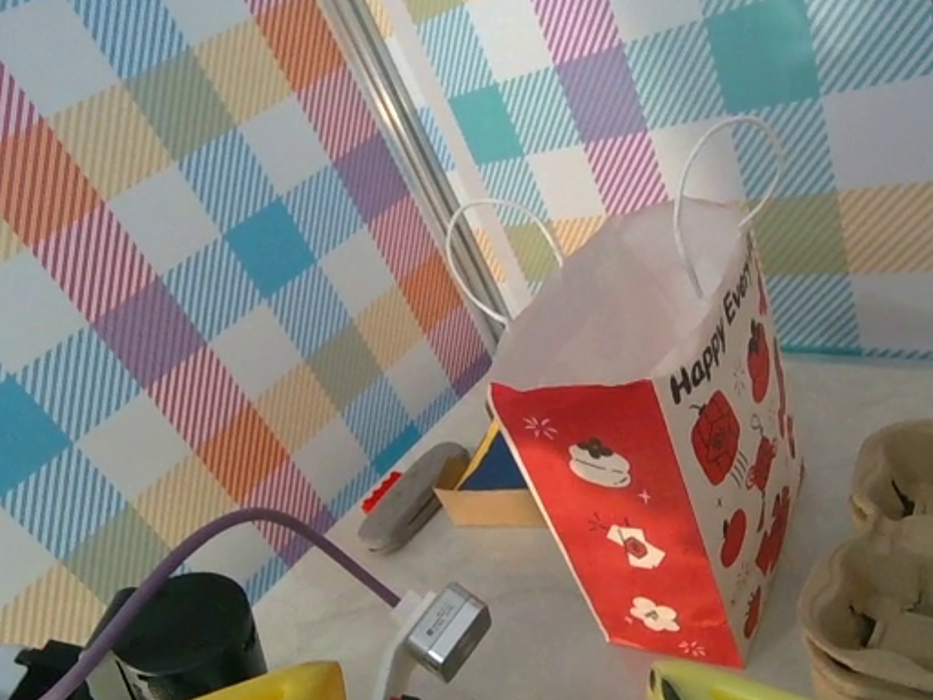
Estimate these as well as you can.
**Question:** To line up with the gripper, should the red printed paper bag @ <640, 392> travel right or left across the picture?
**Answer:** left

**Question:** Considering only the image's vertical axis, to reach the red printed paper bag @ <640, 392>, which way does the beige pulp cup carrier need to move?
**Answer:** up

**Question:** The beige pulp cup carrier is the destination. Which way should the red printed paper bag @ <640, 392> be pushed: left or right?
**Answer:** right

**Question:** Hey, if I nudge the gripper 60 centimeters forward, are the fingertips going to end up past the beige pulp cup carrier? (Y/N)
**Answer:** Y

